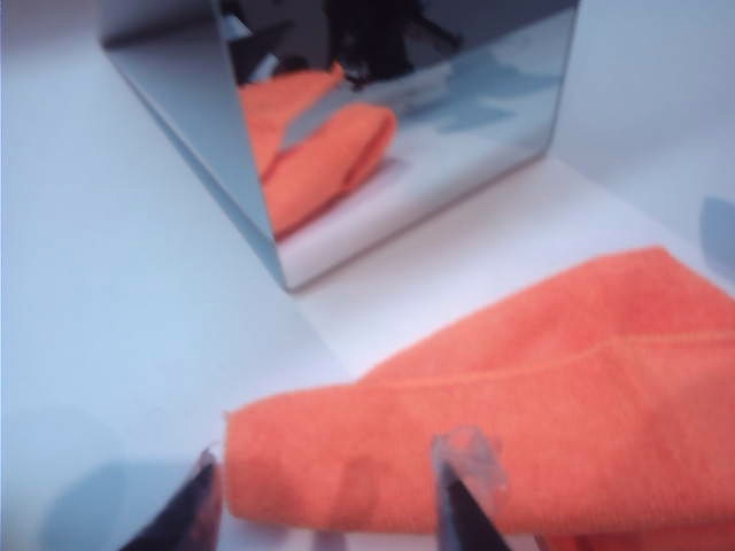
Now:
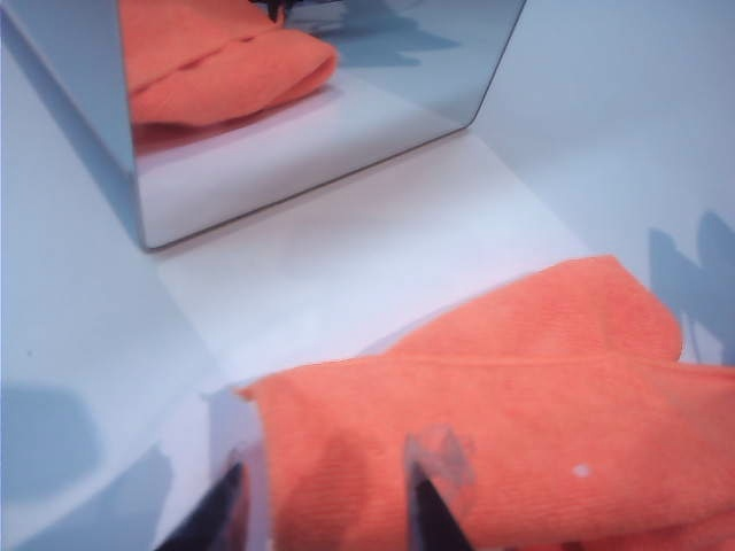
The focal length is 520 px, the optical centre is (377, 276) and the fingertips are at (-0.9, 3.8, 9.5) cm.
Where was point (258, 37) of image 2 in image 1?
[323, 129]
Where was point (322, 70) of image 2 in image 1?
[381, 135]
